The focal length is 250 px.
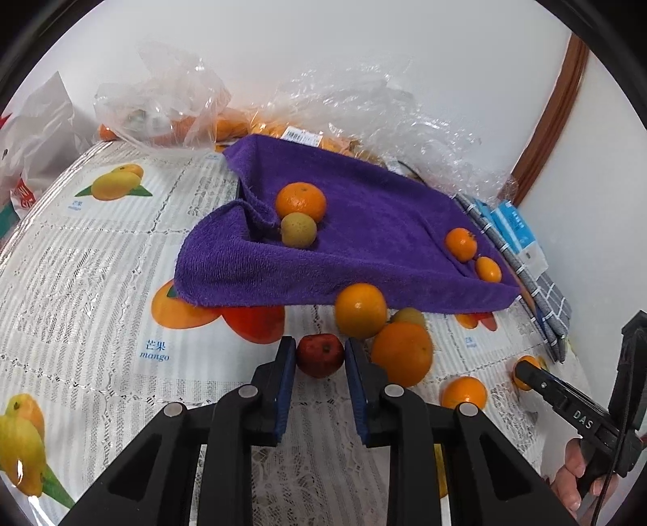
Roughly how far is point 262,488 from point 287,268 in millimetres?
114

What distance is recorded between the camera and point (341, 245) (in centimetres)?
20.9

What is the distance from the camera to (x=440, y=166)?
0.437m

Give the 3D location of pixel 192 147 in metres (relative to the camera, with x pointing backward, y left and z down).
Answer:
(-0.245, 0.156, -0.164)

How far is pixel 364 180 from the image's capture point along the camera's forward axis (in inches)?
12.28

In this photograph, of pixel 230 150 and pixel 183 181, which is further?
pixel 230 150

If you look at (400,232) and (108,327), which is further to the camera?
(400,232)

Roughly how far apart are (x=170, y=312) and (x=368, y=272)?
0.121 m

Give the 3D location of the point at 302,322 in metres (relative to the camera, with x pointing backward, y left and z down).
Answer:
(-0.152, 0.011, 0.026)

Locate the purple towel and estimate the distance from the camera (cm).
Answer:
(364, 239), 22.9 cm

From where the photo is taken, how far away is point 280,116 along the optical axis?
322 millimetres

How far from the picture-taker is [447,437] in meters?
0.060

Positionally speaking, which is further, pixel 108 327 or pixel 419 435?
pixel 108 327

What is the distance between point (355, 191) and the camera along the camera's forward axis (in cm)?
30.0

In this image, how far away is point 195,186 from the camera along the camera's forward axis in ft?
0.670

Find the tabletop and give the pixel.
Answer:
(93, 259)

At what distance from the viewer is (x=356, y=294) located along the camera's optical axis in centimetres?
14.2

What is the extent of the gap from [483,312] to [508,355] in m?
0.058

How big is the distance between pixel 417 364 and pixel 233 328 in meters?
0.105
